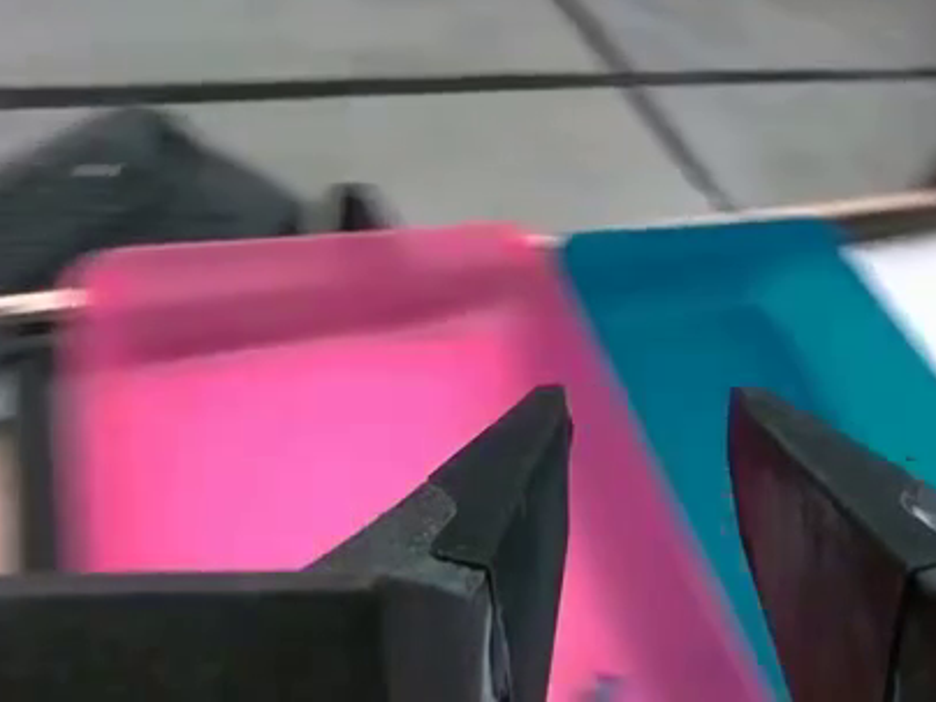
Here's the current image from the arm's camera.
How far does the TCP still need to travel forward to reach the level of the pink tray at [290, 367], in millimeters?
212mm.
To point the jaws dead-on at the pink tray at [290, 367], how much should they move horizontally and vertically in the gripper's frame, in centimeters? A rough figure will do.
It's 14cm left and 9cm down in the gripper's frame.
